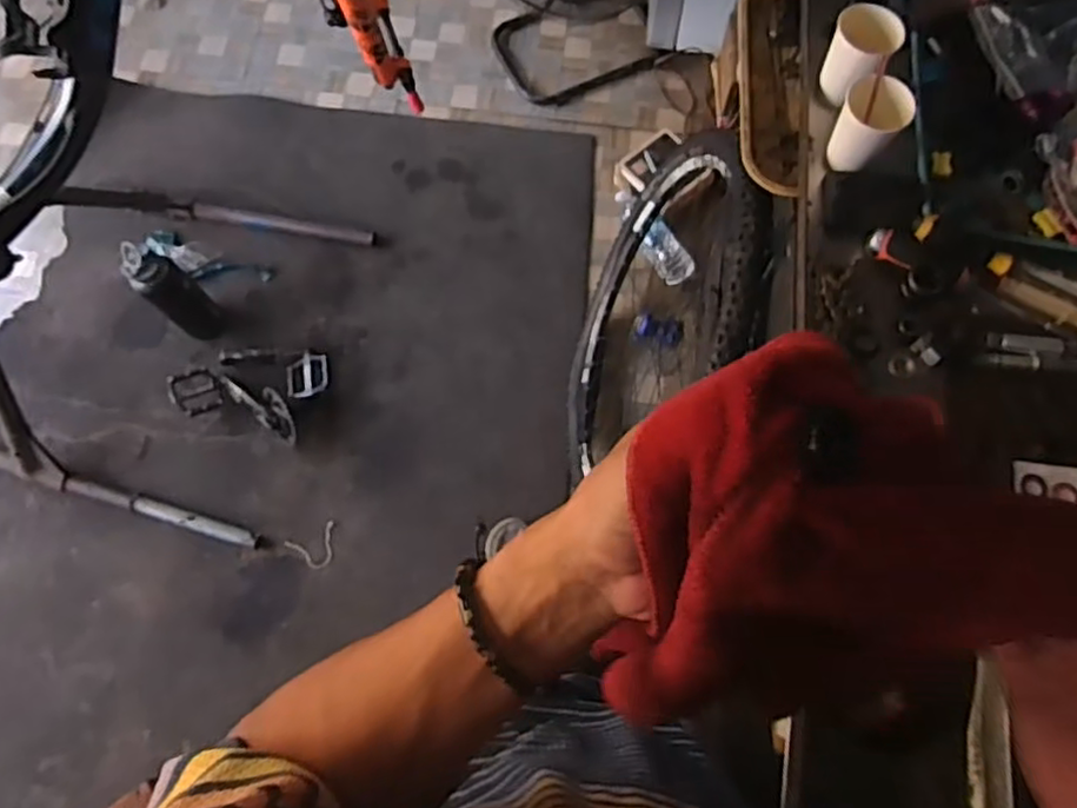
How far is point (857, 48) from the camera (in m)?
0.78
